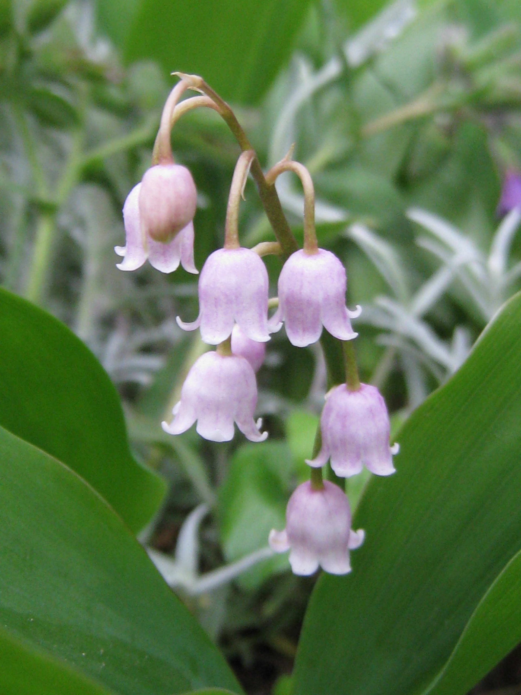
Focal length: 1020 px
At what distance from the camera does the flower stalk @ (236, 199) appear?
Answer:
7.4 cm
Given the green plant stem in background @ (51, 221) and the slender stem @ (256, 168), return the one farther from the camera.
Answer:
the green plant stem in background
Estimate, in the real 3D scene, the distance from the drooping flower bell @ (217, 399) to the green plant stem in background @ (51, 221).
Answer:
6.5 cm
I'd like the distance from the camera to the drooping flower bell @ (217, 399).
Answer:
7.9 cm
